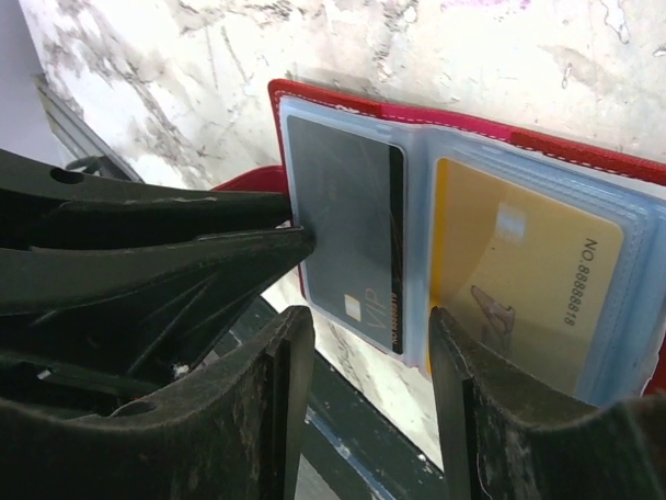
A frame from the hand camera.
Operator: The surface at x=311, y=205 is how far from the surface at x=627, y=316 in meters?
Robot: about 0.113m
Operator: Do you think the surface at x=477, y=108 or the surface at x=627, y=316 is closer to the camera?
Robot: the surface at x=627, y=316
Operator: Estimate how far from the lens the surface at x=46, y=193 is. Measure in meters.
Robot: about 0.156m
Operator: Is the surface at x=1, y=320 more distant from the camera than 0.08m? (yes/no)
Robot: yes
